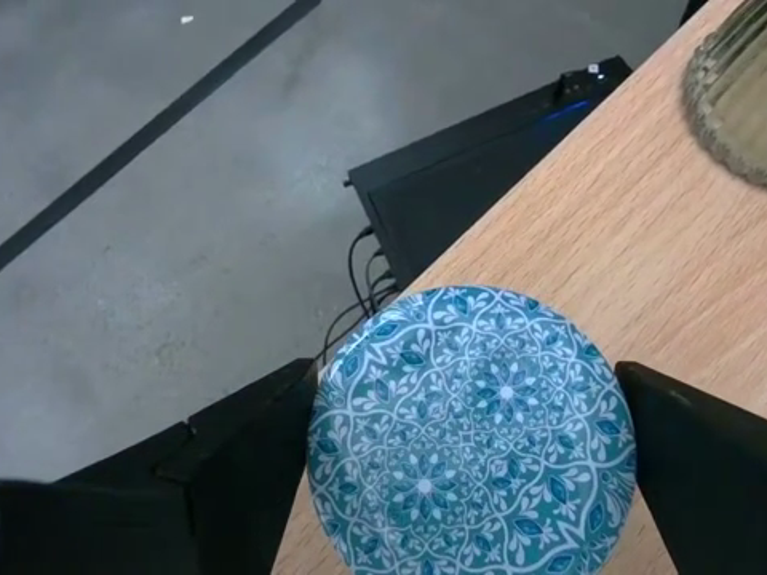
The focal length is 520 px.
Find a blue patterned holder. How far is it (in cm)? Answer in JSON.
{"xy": [472, 432], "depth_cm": 9.2}
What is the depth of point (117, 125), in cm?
149.1
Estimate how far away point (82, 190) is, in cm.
142.4
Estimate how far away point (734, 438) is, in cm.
7.1
